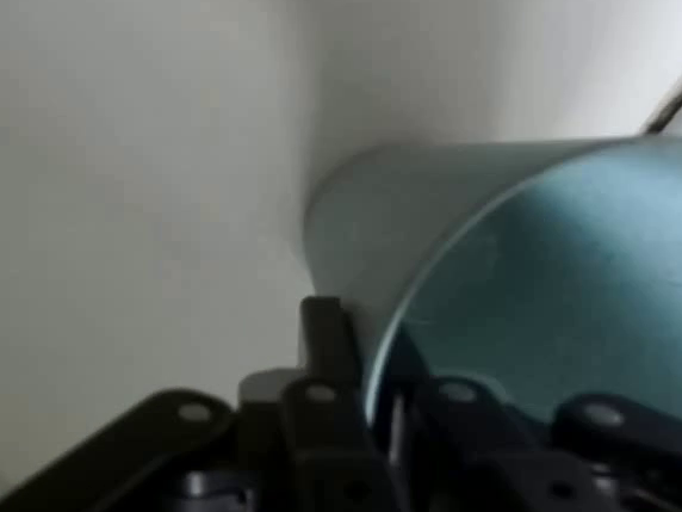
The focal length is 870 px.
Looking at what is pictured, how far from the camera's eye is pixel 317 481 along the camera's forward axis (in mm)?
101

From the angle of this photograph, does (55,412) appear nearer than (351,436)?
No

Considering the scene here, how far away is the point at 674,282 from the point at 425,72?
0.101 meters

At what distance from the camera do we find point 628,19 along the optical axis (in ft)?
0.867

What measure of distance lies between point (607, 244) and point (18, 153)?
0.160m

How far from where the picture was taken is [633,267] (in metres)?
0.197

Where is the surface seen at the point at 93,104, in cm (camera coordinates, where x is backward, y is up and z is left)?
(-24.7, 4.4, 7.2)

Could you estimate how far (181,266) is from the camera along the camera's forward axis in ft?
0.861

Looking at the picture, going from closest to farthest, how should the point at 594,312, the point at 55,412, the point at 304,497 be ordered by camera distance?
the point at 304,497 < the point at 594,312 < the point at 55,412

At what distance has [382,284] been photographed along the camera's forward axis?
151 millimetres

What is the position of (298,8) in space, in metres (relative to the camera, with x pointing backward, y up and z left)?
(-0.249, 0.070, 0.012)

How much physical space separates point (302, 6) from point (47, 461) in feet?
0.534

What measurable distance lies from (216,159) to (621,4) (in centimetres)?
12.1

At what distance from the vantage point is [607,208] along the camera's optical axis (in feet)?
0.660

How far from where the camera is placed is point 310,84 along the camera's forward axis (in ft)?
0.835

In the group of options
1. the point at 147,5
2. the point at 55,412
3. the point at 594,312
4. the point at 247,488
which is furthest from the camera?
the point at 55,412

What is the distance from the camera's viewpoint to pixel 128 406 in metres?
0.271

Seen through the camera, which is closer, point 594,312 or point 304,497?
point 304,497

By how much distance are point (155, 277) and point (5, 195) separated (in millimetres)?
52

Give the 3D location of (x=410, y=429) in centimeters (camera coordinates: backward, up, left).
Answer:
(-13.7, -2.6, -1.0)

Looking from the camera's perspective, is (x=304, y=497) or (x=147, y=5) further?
(x=147, y=5)

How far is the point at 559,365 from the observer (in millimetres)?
215

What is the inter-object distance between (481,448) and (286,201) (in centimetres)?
15.5
